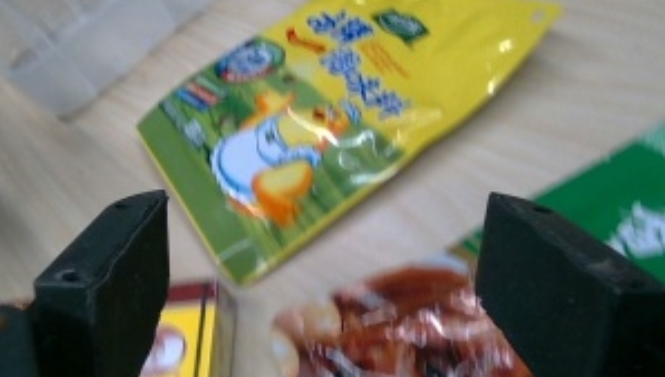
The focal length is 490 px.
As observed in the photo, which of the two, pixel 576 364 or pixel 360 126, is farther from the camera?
pixel 360 126

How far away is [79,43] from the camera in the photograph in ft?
0.962

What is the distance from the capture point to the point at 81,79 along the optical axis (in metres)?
0.308

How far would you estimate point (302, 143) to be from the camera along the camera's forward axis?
235 millimetres

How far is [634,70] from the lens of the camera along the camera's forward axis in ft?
0.810

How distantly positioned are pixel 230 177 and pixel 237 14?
167mm

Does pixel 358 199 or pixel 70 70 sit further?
pixel 70 70

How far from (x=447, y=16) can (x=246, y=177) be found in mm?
147

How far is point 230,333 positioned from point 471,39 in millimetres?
190

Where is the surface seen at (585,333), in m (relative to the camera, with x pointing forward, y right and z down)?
(0.074, 0.036, 0.021)

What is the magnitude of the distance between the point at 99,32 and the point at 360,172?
20.2 cm

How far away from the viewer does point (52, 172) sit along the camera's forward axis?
29.3cm

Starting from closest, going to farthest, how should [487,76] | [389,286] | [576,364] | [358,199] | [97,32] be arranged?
1. [576,364]
2. [389,286]
3. [358,199]
4. [487,76]
5. [97,32]

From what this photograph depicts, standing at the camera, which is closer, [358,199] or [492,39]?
[358,199]

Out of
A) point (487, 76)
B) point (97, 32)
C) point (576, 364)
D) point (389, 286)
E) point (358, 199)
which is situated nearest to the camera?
point (576, 364)

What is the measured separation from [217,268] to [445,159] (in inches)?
4.74

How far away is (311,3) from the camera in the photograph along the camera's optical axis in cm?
31.2

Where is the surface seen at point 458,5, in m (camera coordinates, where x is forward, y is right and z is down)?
(0.282, 0.070, -0.103)

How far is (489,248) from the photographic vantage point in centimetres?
9.9

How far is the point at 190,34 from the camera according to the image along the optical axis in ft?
1.134

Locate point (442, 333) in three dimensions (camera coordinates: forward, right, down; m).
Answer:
(0.181, 0.039, 0.052)

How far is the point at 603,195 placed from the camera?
20.5 centimetres

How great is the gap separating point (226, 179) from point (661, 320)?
19.1 cm
